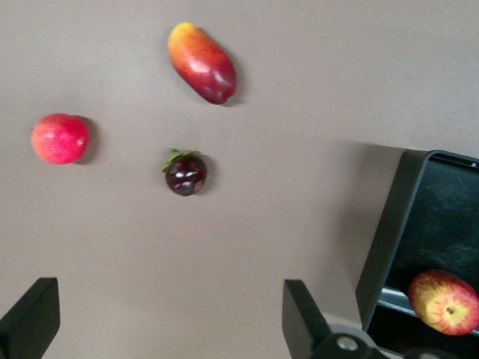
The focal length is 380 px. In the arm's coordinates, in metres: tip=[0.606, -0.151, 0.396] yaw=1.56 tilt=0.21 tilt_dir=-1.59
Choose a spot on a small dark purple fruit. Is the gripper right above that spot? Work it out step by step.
Small dark purple fruit: pixel (186, 170)
Going straight down, the gripper lands at: (245, 174)
Offset right in the picture ≈ -0.076 m
Offset up in the picture ≈ 0.011 m
Picture right, in the arm's axes = (cos(yaw), sin(yaw)) = (cos(1.56), sin(1.56)) = (0.011, 1.000)
Picture up, in the arm's axes = (-sin(yaw), cos(yaw)) = (-1.000, 0.011)
Move = offset right × picture right + offset up × picture up = -0.076 × (0.011, 1.000) + 0.011 × (-1.000, 0.011) = (-0.012, -0.076) m
New position = tip + move = (0.606, -0.151) + (-0.012, -0.076) = (0.594, -0.227) m
Distance to move = √((-0.012)² + (-0.076)²) = 0.077 m
Lined up (within 0.02 m)? 0.077 ≥ 0.02, so no
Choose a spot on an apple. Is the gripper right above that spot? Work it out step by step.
Apple: pixel (443, 300)
Going straight down, the gripper lands at: (245, 174)
Offset right in the picture ≈ 0.241 m
Offset up in the picture ≈ -0.142 m
Picture right, in the arm's axes = (cos(yaw), sin(yaw)) = (cos(1.56), sin(1.56)) = (0.011, 1.000)
Picture up, in the arm's axes = (-sin(yaw), cos(yaw)) = (-1.000, 0.011)
Move = offset right × picture right + offset up × picture up = 0.241 × (0.011, 1.000) + (-0.142) × (-1.000, 0.011) = (0.145, 0.239) m
New position = tip + move = (0.606, -0.151) + (0.145, 0.239) = (0.751, 0.088) m
Distance to move = √(0.145² + 0.239²) = 0.280 m
Lined up (within 0.02 m)? 0.280 ≥ 0.02, so no
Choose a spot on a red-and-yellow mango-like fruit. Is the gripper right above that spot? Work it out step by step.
Red-and-yellow mango-like fruit: pixel (196, 57)
Going straight down, the gripper lands at: (245, 174)
Offset right in the picture ≈ -0.057 m
Offset up in the picture ≈ 0.159 m
Picture right, in the arm's axes = (cos(yaw), sin(yaw)) = (cos(1.56), sin(1.56)) = (0.011, 1.000)
Picture up, in the arm's axes = (-sin(yaw), cos(yaw)) = (-1.000, 0.011)
Move = offset right × picture right + offset up × picture up = -0.057 × (0.011, 1.000) + 0.159 × (-1.000, 0.011) = (-0.160, -0.055) m
New position = tip + move = (0.606, -0.151) + (-0.160, -0.055) = (0.446, -0.206) m
Distance to move = √((-0.160)² + (-0.055)²) = 0.169 m
Lined up (within 0.02 m)? 0.169 ≥ 0.02, so no
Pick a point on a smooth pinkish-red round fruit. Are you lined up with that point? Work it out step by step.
Smooth pinkish-red round fruit: pixel (59, 138)
Going straight down, the gripper lands at: (245, 174)
Offset right in the picture ≈ -0.256 m
Offset up in the picture ≈ 0.056 m
Picture right, in the arm's axes = (cos(yaw), sin(yaw)) = (cos(1.56), sin(1.56)) = (0.011, 1.000)
Picture up, in the arm's axes = (-sin(yaw), cos(yaw)) = (-1.000, 0.011)
Move = offset right × picture right + offset up × picture up = -0.256 × (0.011, 1.000) + 0.056 × (-1.000, 0.011) = (-0.059, -0.255) m
New position = tip + move = (0.606, -0.151) + (-0.059, -0.255) = (0.547, -0.406) m
Distance to move = √((-0.059)² + (-0.255)²) = 0.262 m
Lined up (within 0.02 m)? 0.262 ≥ 0.02, so no
